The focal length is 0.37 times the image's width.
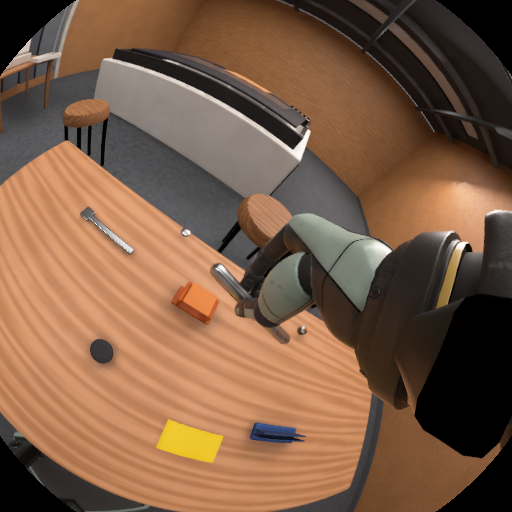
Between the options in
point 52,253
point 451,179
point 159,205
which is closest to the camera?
point 52,253

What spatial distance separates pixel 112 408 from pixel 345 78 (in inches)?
249.62

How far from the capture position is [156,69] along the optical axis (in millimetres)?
1052

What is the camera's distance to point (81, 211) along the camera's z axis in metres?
0.327

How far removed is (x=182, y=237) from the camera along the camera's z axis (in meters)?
0.475

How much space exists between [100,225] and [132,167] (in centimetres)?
138.3

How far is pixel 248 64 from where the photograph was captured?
3392 mm

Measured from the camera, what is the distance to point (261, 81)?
374.3 centimetres

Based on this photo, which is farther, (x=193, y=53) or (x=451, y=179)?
(x=193, y=53)

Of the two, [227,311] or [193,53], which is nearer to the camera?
[227,311]

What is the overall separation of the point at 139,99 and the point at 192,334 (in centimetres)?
234.8

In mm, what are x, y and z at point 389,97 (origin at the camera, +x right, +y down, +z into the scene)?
(3640, -4322, 2886)

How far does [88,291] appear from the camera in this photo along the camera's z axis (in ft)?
0.914

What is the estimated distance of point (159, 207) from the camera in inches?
50.73

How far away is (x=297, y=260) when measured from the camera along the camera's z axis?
0.092 metres

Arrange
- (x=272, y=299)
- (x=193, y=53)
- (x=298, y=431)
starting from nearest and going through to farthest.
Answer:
(x=272, y=299) < (x=298, y=431) < (x=193, y=53)

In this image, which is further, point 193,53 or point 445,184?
point 193,53

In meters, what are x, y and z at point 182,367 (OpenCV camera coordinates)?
(-0.153, 0.232, 0.324)

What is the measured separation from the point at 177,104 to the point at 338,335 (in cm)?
207.1

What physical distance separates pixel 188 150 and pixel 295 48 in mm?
4933

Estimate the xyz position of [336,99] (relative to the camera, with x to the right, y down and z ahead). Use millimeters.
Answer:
(2199, -4276, 3564)

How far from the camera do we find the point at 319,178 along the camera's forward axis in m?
3.789

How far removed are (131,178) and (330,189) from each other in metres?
3.859
